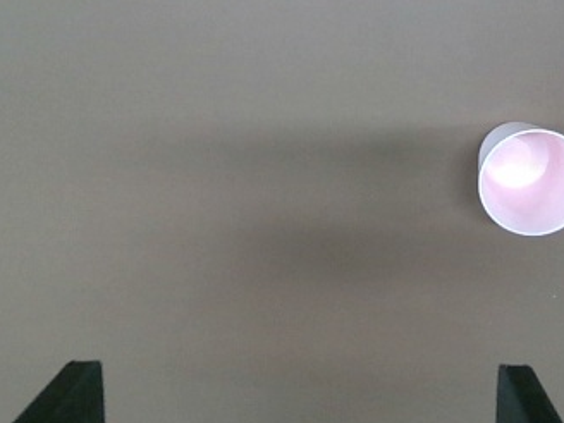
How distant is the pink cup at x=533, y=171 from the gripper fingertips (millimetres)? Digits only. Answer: 404
